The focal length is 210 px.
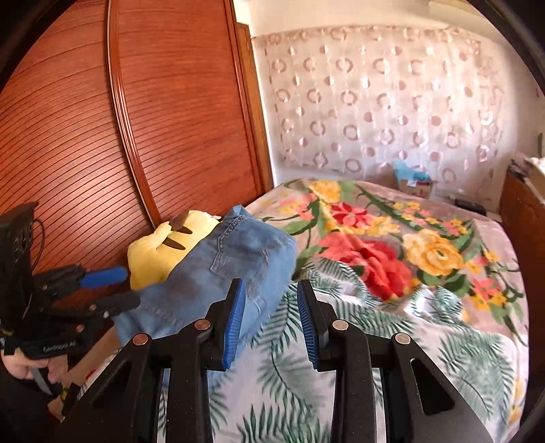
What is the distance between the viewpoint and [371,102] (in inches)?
41.90

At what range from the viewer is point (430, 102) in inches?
33.26

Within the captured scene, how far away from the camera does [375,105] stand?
1061mm

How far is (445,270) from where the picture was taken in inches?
22.47

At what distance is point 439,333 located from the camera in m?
0.23
